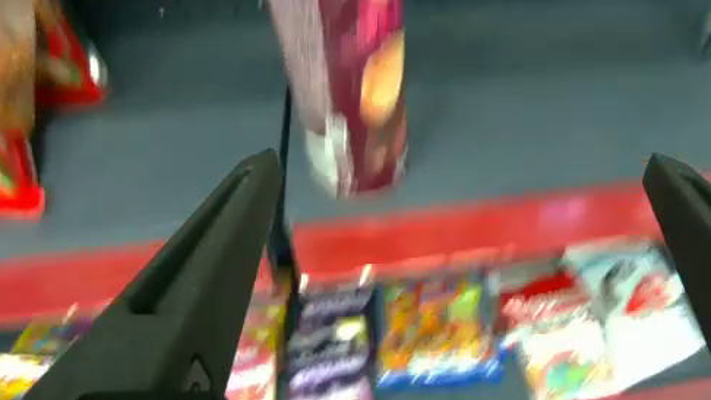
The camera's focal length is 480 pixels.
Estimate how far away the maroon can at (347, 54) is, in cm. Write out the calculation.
Physical size ≈ 6.4 cm
Edge pixels: (284, 57), (403, 52)
Size in pixels = √((403 - 284)² + (57 - 52)²) = 119 px
Distance from the camera = focal length × physical size / size in pixels = 480 × 6.4 / 119 = 25.8 cm
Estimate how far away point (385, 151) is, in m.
0.294
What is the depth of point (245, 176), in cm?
11.5
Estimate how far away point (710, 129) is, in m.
0.368
